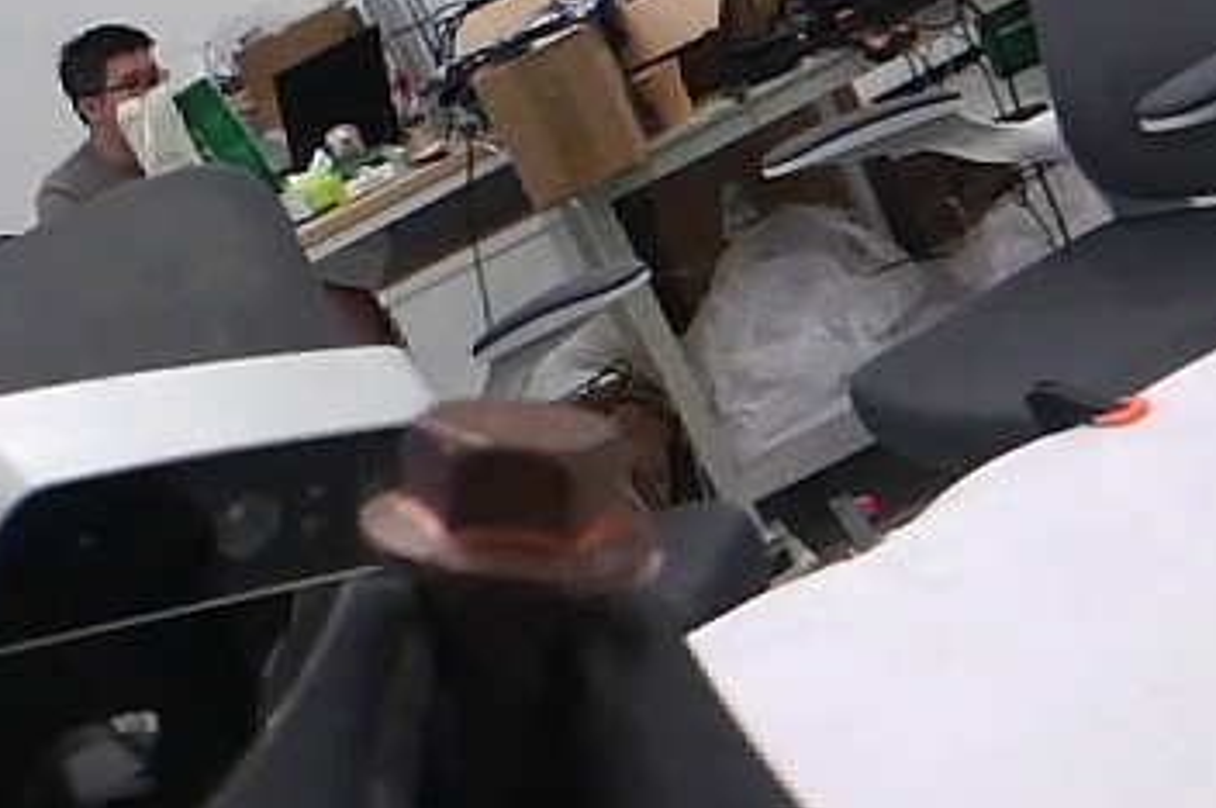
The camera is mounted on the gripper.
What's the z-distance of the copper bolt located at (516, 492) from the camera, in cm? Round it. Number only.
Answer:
11
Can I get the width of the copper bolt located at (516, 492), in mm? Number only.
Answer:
16
